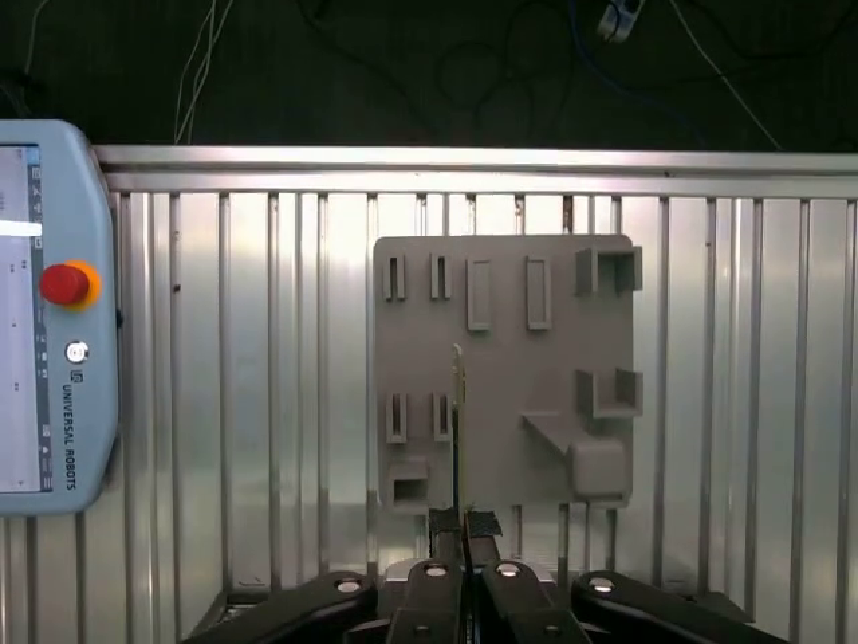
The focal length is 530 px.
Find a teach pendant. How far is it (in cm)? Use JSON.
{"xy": [47, 322], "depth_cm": 39.2}
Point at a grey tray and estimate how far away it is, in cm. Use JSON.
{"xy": [536, 389], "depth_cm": 42.8}
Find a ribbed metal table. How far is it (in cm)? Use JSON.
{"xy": [267, 403], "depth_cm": 43.1}
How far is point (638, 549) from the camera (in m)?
0.44
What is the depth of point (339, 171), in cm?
43.3
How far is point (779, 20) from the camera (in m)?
1.26
